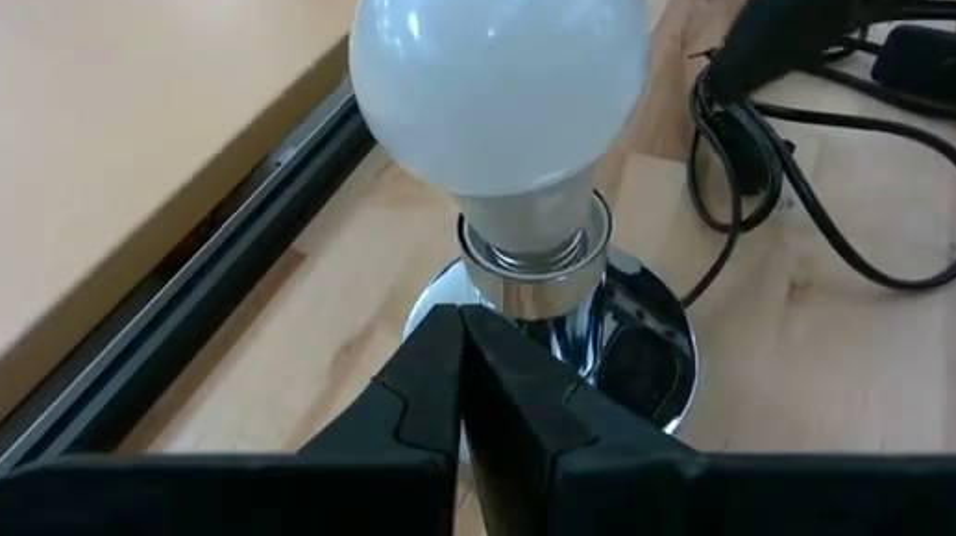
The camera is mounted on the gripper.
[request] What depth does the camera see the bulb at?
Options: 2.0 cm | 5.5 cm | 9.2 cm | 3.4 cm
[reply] 9.2 cm
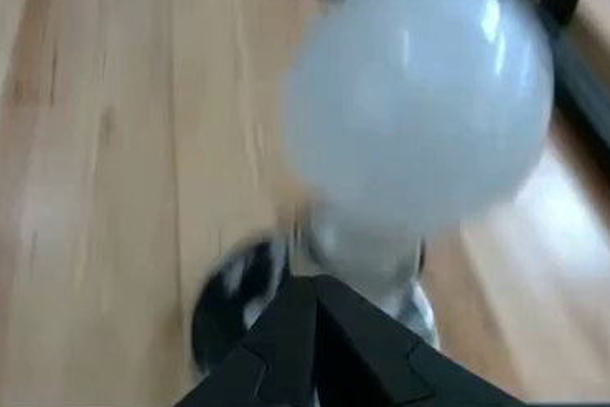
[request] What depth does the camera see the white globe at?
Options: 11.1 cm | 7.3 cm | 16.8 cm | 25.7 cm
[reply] 11.1 cm
